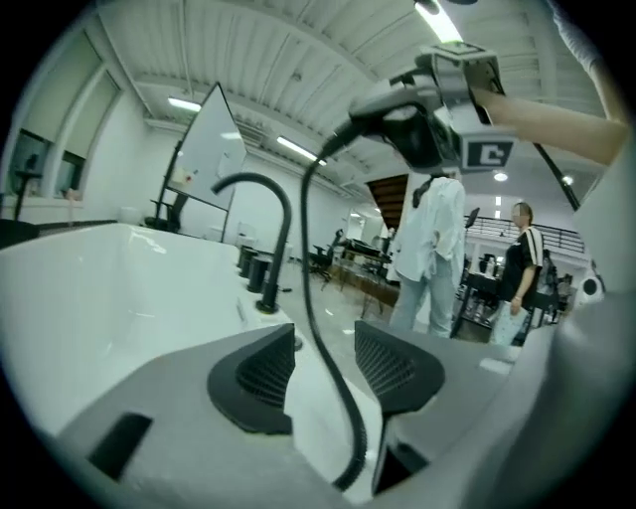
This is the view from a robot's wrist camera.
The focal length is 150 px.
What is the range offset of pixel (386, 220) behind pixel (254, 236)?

2.3 feet

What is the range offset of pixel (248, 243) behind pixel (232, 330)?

9.7 feet

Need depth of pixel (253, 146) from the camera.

9.8 feet

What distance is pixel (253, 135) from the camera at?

8.7 feet

